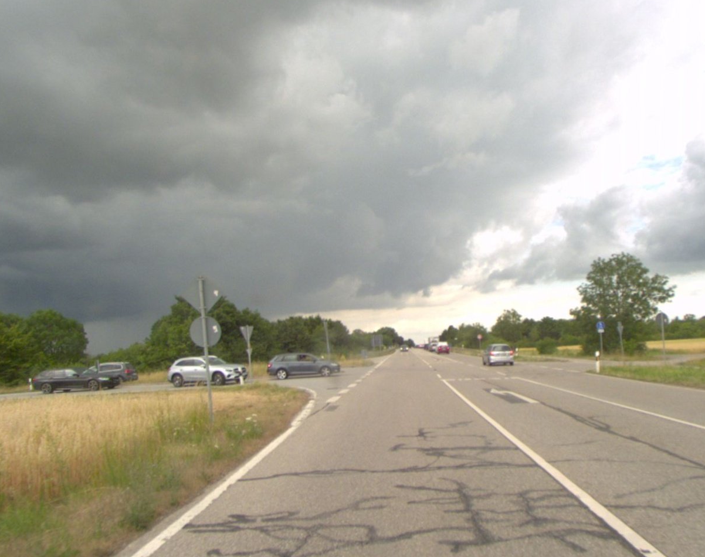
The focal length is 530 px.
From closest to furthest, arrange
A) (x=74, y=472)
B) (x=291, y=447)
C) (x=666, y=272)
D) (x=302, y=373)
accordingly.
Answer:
(x=74, y=472) → (x=291, y=447) → (x=302, y=373) → (x=666, y=272)

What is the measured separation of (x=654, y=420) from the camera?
9436 mm

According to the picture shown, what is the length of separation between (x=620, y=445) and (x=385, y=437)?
3848 millimetres

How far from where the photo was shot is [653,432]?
8.33 meters

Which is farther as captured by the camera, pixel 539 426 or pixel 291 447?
pixel 539 426

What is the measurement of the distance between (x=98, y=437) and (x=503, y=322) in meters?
73.5

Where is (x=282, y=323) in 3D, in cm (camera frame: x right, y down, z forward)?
(-869, 623, 7087)

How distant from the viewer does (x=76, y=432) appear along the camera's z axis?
8.09 m

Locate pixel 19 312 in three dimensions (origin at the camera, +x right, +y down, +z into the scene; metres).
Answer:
(-37.22, 4.30, 63.71)

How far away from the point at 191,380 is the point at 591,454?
2597 cm

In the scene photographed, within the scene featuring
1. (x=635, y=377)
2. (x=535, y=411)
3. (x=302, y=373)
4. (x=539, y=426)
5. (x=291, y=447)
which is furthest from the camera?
(x=302, y=373)

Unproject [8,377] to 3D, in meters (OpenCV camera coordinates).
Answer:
(-30.67, 9.20, 50.10)

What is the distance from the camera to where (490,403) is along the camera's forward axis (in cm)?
1340

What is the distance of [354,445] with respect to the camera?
861 centimetres

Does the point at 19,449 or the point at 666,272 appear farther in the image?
the point at 666,272

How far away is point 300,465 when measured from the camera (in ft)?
24.2

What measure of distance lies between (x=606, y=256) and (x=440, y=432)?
4075 centimetres

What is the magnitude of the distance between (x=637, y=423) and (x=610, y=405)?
2.80 metres

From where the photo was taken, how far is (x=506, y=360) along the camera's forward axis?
33996 mm

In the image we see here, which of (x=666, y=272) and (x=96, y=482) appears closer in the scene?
(x=96, y=482)

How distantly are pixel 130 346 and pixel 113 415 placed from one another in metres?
54.5

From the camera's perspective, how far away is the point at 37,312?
192 ft

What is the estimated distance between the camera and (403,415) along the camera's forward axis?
1200cm
